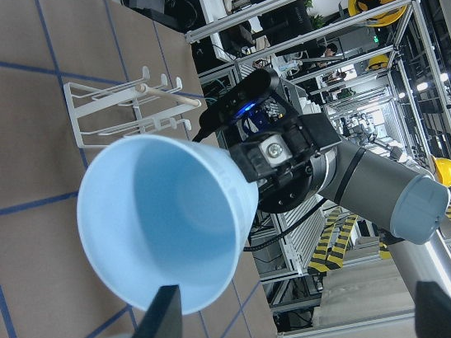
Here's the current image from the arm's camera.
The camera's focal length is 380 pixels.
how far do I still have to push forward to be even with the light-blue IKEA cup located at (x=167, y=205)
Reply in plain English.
Only counting the approach direction, the light-blue IKEA cup located at (x=167, y=205) is forward of the fingertip plane by 7.7 cm.
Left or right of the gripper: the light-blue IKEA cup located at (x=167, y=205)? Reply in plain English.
Relative to my fingers, the light-blue IKEA cup located at (x=167, y=205) is on my left.
